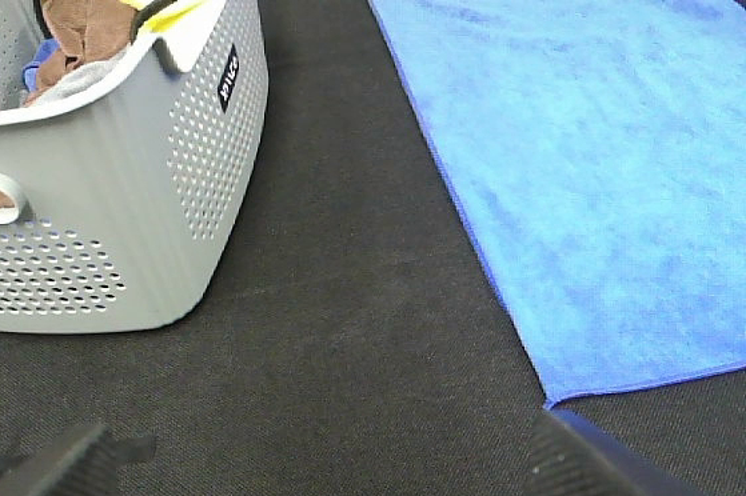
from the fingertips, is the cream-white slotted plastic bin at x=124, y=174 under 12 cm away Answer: nope
